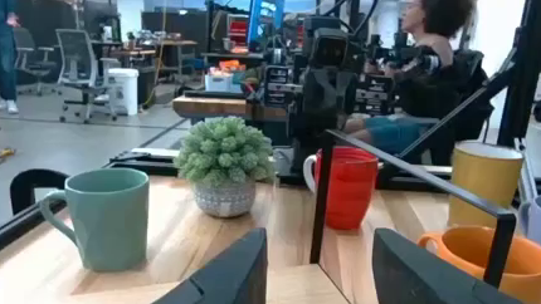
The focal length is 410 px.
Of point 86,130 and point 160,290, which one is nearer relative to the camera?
point 160,290

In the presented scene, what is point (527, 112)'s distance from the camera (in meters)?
0.696

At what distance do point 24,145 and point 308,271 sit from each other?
4.479 meters

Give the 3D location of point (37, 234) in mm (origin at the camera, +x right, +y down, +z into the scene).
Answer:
(-303, 108, 535)

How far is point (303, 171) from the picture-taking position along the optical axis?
70.4 cm

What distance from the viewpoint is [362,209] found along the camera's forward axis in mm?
573

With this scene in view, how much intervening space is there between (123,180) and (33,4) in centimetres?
577.7

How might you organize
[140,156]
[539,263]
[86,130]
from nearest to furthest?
[539,263] < [140,156] < [86,130]

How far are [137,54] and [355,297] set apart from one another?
542.5 cm

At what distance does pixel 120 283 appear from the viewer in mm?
433

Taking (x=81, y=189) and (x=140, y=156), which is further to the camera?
(x=140, y=156)

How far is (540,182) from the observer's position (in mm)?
755

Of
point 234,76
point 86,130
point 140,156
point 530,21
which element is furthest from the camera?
point 86,130

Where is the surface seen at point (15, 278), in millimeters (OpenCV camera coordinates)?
(-271, 135, 435)

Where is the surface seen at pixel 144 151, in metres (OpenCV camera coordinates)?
(-0.274, 0.000, 0.900)

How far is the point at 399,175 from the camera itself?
2.488 ft

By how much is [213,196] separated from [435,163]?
1.620ft

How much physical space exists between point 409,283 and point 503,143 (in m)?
0.748

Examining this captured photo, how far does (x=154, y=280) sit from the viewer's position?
0.437 metres

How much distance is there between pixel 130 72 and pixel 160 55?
534mm

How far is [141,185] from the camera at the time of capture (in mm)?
448

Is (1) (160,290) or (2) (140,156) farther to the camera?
(2) (140,156)

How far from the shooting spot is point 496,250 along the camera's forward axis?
18.4cm
